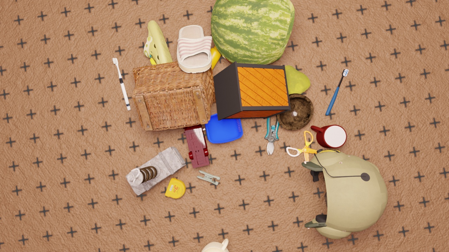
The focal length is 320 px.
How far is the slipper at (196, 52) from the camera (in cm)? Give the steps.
Edges: (194, 25), (194, 73)
Real size across the line of sight ≈ 14.9 cm
Apparent size = 73 - 25 = 48 px
Distance from the camera = focal length · real size / apparent size = 320 · 14.9 / 48 = 99.3 cm
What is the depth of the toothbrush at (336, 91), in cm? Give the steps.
Edges: (347, 68), (326, 115)
Real size across the line of sight ≈ 16.9 cm
Apparent size = √((347 - 326)² + (115 - 68)²) = 51 px
Distance from the camera = focal length · real size / apparent size = 320 · 16.9 / 51 = 106.0 cm
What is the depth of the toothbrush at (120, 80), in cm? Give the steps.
Edges: (114, 58), (130, 110)
Real size across the line of sight ≈ 18.4 cm
Apparent size = √((130 - 114)² + (110 - 58)²) = 54 px
Distance from the camera = focal length · real size / apparent size = 320 · 18.4 / 54 = 109.0 cm
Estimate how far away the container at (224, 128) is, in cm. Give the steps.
Edges: (205, 128), (242, 128)
Real size across the line of sight ≈ 12.0 cm
Apparent size = 242 - 205 = 37 px
Distance from the camera = focal length · real size / apparent size = 320 · 12.0 / 37 = 103.8 cm
